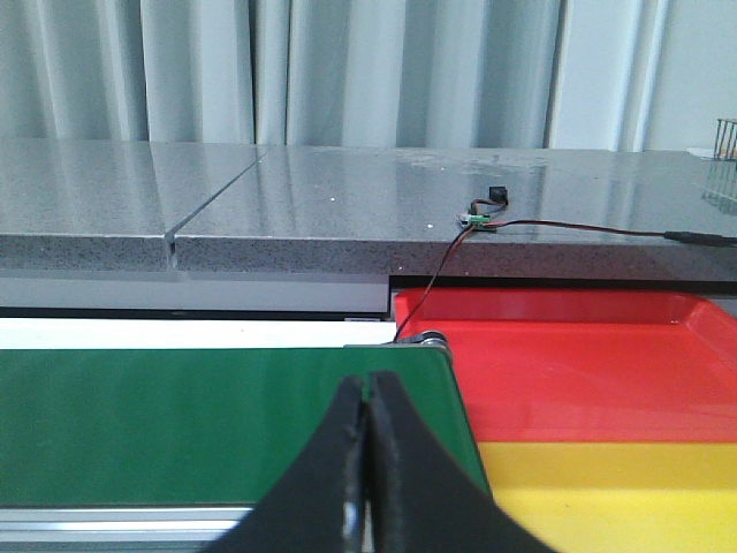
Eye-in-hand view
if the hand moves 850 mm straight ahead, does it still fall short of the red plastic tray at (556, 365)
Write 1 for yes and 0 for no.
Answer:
0
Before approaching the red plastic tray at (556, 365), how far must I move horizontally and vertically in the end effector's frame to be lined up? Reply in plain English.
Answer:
The in-plane displacement from the gripper axis to the red plastic tray at (556, 365) amounts to 6.7 in right and 7.8 in down.
